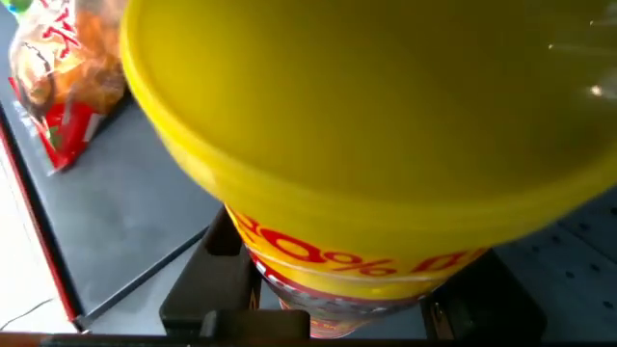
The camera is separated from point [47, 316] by 25 centimeters.
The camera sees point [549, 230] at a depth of 22 centimeters.
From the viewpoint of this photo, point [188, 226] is 27 centimeters away.
